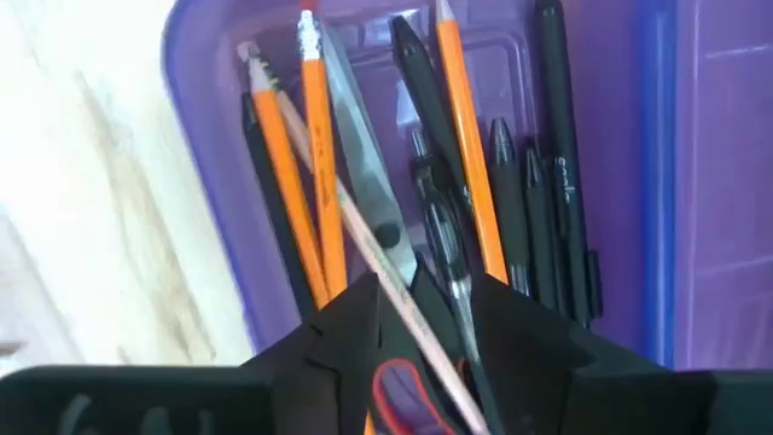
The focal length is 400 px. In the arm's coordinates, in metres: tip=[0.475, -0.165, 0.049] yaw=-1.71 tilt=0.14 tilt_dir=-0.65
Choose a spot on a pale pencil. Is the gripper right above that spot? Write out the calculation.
Pale pencil: at (358, 228)
Going straight down, the gripper lands at: (408, 239)
Gap right in the image ≈ -0.020 m
Gap up in the image ≈ 0.005 m
Image right, in the arm's axes = (cos(yaw), sin(yaw)) = (cos(-1.71), sin(-1.71)) = (-0.139, -0.990)
Image up, in the arm's axes = (-sin(yaw), cos(yaw)) = (0.990, -0.139)
Move = gap right × image right + gap up × image up = -0.020 × (-0.139, -0.990) + 0.005 × (0.990, -0.139) = (0.008, 0.019) m
New position = tip + move = (0.475, -0.165) + (0.008, 0.019) = (0.483, -0.146) m
Distance to move = √(0.008² + 0.019²) = 0.021 m
Lined up (within 0.02 m)? 0.021 ≥ 0.02, so no
